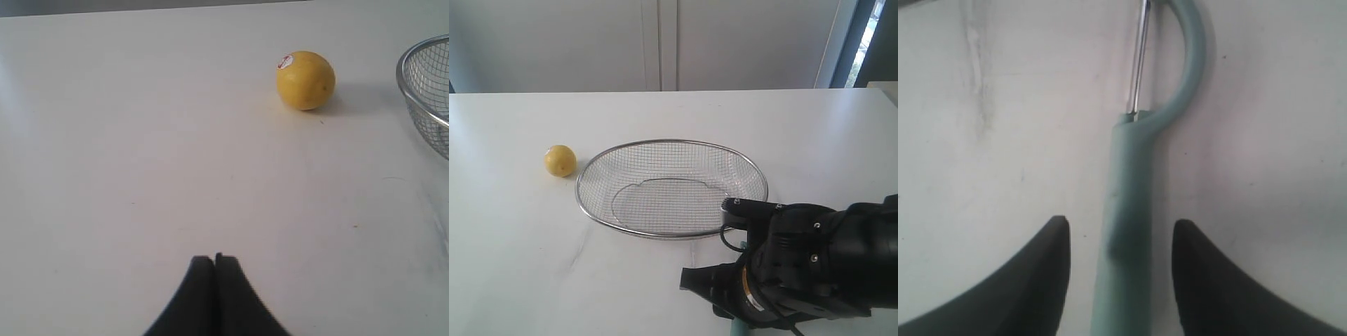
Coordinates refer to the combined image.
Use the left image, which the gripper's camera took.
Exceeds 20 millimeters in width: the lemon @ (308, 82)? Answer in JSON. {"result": true}
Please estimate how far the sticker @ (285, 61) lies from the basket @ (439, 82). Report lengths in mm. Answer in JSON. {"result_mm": 152}
